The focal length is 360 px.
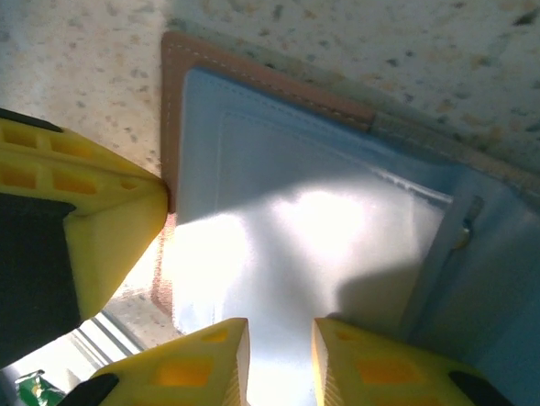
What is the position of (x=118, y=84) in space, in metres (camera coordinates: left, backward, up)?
(0.048, -0.113, 0.037)

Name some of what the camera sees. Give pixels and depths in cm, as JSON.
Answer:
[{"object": "sleeve", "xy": [302, 218], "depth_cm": 8.3}]

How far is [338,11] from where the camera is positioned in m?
0.067

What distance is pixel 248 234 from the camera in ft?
0.313

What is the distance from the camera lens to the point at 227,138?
8.9 cm

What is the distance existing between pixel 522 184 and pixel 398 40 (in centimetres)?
3.3

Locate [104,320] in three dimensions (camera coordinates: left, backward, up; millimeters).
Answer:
(91, -198, -64)

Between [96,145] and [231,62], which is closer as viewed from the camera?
[231,62]

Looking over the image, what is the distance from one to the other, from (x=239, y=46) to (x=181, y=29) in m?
0.019

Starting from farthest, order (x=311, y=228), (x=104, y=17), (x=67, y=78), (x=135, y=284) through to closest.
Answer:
(x=135, y=284) > (x=67, y=78) > (x=104, y=17) > (x=311, y=228)

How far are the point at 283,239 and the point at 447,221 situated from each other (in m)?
0.038

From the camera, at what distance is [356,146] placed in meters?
0.070

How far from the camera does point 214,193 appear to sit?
98 millimetres

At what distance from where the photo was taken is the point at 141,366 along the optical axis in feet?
0.217

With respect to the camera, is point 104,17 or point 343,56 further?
point 104,17

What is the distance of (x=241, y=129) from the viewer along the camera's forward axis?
0.085 meters

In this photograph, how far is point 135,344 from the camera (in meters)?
0.187
